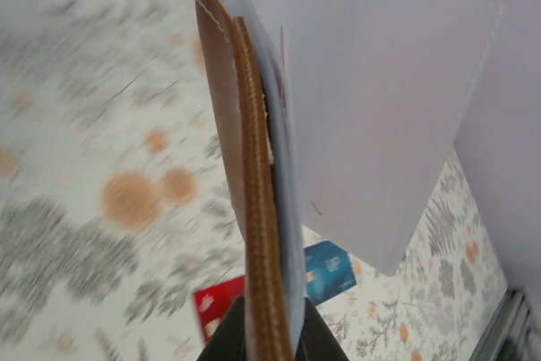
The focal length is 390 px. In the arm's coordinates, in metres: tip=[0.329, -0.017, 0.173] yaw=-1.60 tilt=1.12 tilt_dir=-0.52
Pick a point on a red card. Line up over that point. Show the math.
Red card: pixel (213, 299)
Spot straight below the gripper: (55, 350)
Error right in the image ≈ 0.101 m
Error up in the image ≈ 0.039 m
Image right, in the arm's axes = (cos(yaw), sin(yaw)) = (cos(-1.60), sin(-1.60)) = (-0.029, -1.000)
Image up, in the arm's axes = (-sin(yaw), cos(yaw)) = (1.000, -0.029)
Move = error right × image right + error up × image up = 0.101 × (-0.029, -1.000) + 0.039 × (1.000, -0.029) = (0.036, -0.102) m
Goal = tip + move = (0.329, -0.017) + (0.036, -0.102) = (0.365, -0.119) m
Distance to move = √(0.036² + (-0.102)²) = 0.108 m
Already lined up (within 0.02 m)? 0.108 ≥ 0.02, so no
